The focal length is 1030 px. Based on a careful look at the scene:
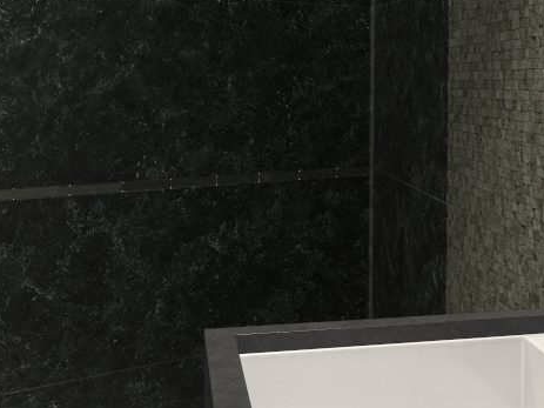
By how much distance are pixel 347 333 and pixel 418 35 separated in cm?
157

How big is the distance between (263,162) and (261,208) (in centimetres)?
15

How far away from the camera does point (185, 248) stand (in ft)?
10.7

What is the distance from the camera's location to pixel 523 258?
6.51 ft

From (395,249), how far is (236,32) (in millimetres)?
835

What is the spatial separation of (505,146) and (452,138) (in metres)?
0.43

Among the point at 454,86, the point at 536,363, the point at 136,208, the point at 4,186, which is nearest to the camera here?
the point at 536,363

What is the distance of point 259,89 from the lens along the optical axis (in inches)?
131

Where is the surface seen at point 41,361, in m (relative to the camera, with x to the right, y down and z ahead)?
(-0.61, 0.43, 3.08)

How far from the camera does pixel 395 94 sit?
10.5 feet

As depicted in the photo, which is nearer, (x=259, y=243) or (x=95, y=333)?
(x=95, y=333)

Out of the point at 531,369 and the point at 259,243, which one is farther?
the point at 259,243

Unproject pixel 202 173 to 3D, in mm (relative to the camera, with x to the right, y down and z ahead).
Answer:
(-202, -95, 3269)

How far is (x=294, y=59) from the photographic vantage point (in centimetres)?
340

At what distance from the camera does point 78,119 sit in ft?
10.0

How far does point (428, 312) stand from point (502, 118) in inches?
33.7

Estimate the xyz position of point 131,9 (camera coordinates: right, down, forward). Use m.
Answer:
(-0.39, -0.56, 3.09)

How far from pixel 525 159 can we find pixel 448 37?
67 centimetres

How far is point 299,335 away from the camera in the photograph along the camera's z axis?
1455mm

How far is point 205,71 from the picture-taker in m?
3.23

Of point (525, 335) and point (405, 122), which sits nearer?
point (525, 335)

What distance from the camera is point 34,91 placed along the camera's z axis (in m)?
2.98

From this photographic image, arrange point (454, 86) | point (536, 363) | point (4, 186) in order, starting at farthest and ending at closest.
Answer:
point (4, 186) > point (454, 86) > point (536, 363)
